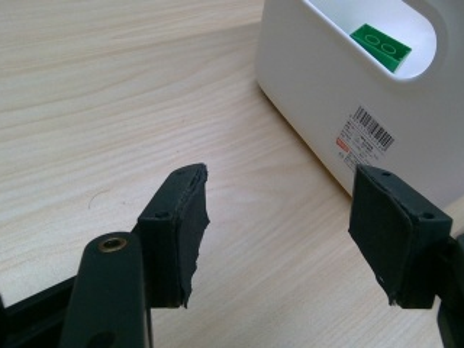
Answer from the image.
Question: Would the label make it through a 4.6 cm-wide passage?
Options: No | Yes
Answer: Yes

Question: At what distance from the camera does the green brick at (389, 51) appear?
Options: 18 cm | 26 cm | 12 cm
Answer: 26 cm

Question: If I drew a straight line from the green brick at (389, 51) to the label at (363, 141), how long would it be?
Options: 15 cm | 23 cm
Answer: 15 cm

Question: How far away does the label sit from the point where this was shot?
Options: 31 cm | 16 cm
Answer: 16 cm

